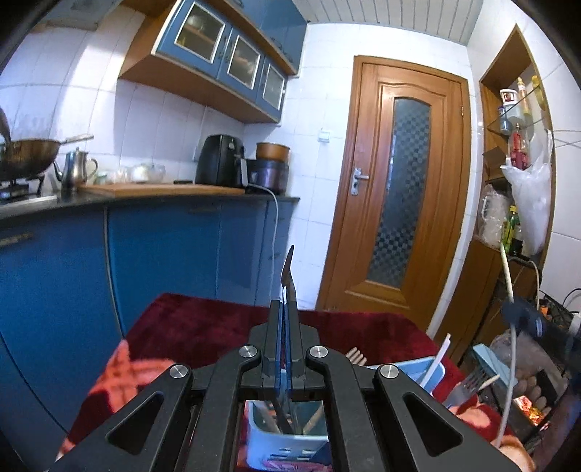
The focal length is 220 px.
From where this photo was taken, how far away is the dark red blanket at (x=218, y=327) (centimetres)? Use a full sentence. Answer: The dark red blanket at (x=218, y=327) has a depth from the camera of 36.1cm.
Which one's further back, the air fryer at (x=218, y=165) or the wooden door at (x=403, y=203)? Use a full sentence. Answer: Of the air fryer at (x=218, y=165) and the wooden door at (x=403, y=203), the more remote from the camera is the wooden door.
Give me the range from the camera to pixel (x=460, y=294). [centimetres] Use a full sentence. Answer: Pixel (x=460, y=294) sits 101.2cm from the camera.
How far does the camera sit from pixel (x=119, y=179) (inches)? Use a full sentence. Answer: The depth of pixel (x=119, y=179) is 25.4in.
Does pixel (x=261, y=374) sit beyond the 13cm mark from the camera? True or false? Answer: false
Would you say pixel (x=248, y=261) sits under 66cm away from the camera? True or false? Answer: false
